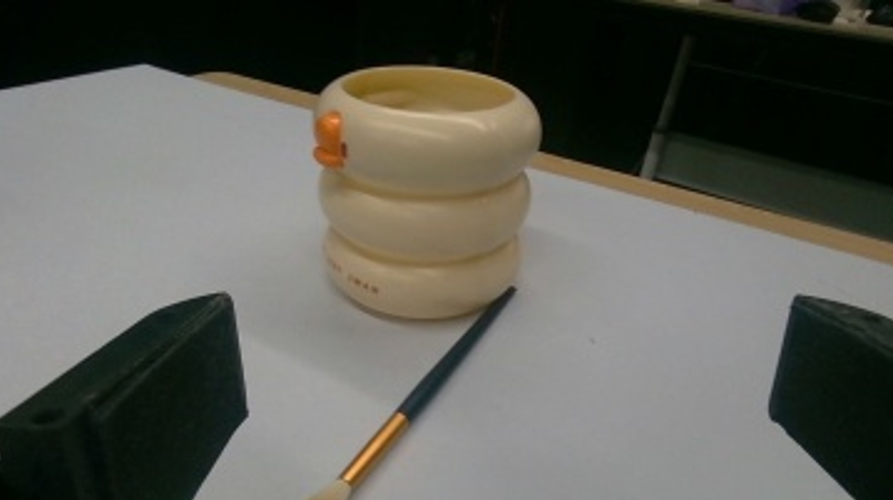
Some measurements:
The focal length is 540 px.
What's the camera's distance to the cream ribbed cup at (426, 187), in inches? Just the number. 8.5
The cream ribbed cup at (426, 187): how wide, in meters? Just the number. 0.094
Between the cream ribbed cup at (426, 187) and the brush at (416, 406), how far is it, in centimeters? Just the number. 8.7
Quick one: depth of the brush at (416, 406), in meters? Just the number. 0.209
